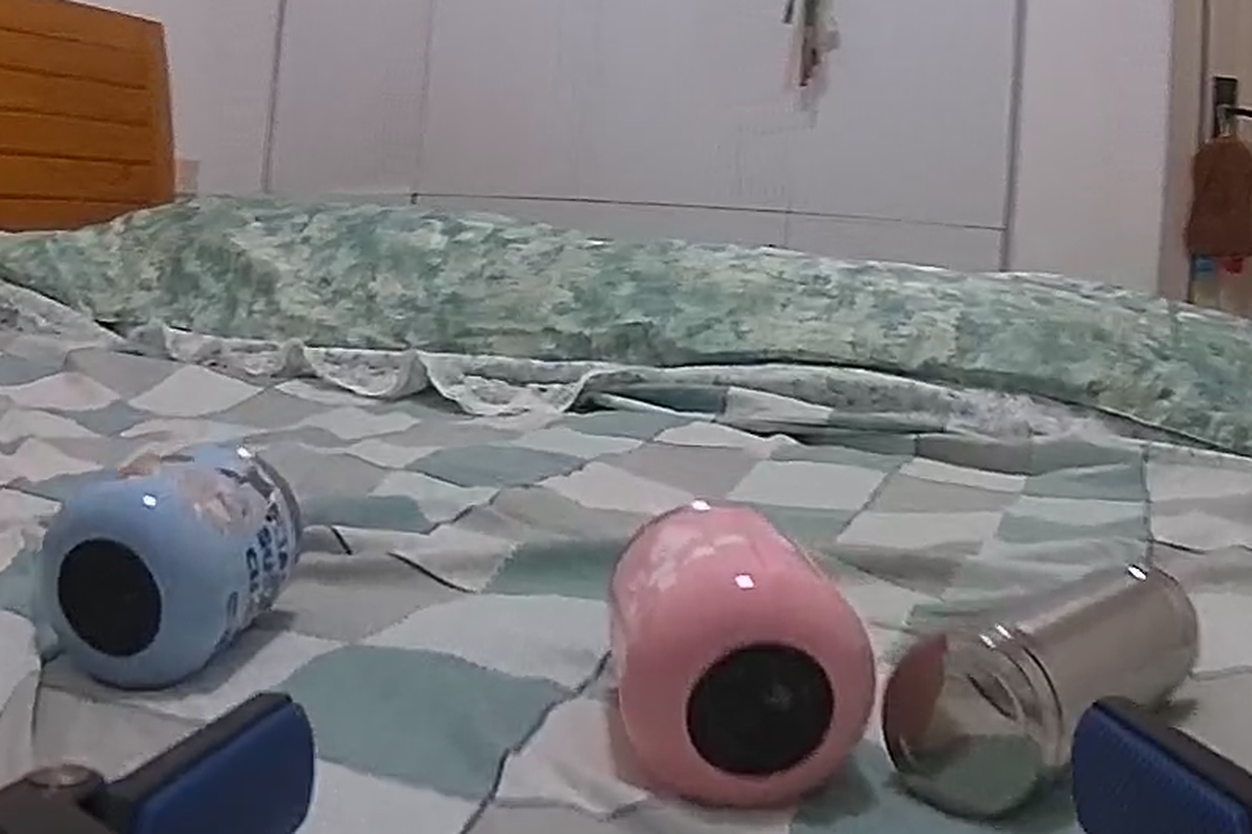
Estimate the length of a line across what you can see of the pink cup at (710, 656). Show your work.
True size ≈ 8.0 cm
Endpoints: (613, 656), (872, 656)
Size in pixels = 872 - 613 = 259 px
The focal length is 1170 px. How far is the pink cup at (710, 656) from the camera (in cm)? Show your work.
Distance = focal length · true size / size in pixels = 1170 · 8.0 / 259 = 36.1 cm
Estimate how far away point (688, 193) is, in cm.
234.1
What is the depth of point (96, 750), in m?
0.334
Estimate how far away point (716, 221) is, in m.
2.330
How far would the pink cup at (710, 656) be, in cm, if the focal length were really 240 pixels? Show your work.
Distance = focal length · true size / size in pixels = 240 · 8.0 / 259 = 7.4 cm
